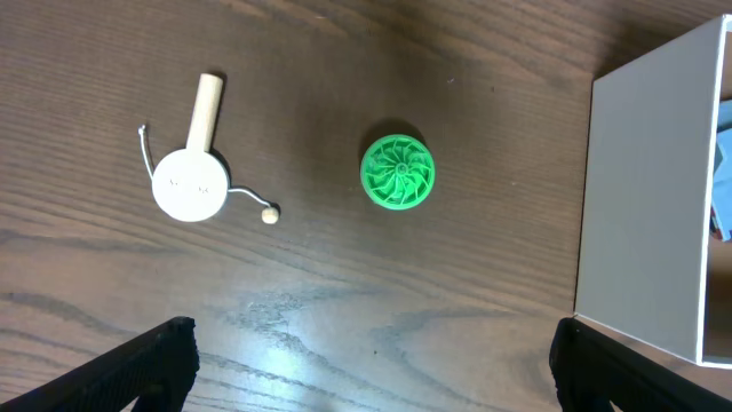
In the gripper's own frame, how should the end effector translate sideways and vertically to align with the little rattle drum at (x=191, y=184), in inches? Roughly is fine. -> You'd move 5 inches left and 1 inch down.
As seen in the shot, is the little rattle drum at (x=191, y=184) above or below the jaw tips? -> In the shot, the little rattle drum at (x=191, y=184) is above the jaw tips.
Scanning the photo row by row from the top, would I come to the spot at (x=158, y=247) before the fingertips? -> Yes.
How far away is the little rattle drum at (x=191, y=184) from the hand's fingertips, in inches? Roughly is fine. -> That's about 8 inches.
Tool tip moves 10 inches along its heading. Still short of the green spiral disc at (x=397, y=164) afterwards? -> No
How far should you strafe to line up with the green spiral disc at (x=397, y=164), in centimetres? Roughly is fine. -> Should be 2 centimetres right.
